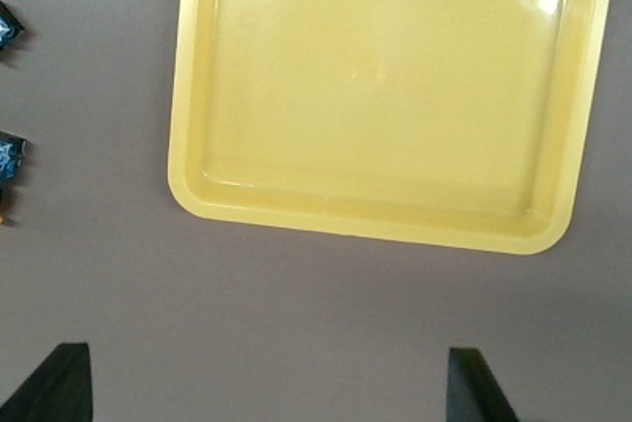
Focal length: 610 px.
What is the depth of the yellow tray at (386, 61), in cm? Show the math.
Real size ≈ 33.2 cm
Opposite edges: (177, 46), (592, 94)
Size in pixels = √((592 − 177)² + (94 − 46)²) = 418 px
Distance = focal length × real size / size in pixels = 610 × 33.2 / 418 = 48.4 cm
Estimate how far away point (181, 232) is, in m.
0.538
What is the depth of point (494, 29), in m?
0.501
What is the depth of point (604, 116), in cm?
50.9
